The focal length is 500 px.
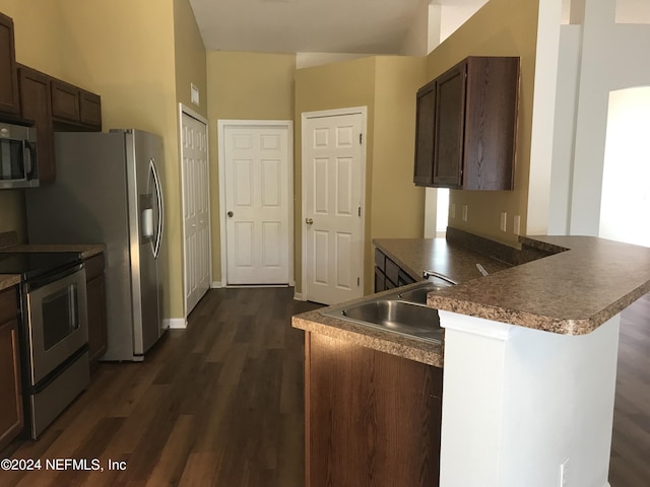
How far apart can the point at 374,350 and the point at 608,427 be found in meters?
1.16

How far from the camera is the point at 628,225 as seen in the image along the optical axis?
24.9ft

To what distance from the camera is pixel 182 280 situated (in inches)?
183

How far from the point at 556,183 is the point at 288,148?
3.22 m

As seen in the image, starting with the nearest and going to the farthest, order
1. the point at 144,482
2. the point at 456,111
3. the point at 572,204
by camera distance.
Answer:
the point at 144,482 < the point at 456,111 < the point at 572,204

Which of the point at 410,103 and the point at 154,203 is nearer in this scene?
the point at 154,203

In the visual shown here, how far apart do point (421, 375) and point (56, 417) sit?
95.5 inches

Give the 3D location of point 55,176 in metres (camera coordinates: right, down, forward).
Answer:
(-1.93, -0.48, 3.57)

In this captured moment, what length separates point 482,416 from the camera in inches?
47.4

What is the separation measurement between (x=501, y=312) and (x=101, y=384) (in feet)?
10.2

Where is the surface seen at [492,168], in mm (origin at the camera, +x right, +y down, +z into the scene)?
(984, -439, 2930)

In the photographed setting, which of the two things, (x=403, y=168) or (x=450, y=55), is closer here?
(x=450, y=55)

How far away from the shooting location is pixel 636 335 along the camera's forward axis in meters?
4.47

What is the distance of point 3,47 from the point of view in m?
2.82

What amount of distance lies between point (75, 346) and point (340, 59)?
15.0 feet

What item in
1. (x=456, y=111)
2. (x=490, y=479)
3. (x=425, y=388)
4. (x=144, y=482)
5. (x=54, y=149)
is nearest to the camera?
(x=490, y=479)

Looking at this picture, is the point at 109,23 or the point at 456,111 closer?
the point at 456,111

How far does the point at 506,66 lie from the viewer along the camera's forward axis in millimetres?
2852

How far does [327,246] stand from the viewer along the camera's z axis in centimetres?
552

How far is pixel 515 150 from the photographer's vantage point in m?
2.90

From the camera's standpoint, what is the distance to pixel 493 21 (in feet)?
10.5

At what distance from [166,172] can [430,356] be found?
146 inches

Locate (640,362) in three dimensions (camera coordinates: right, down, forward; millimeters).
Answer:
(2418, 915, 3816)
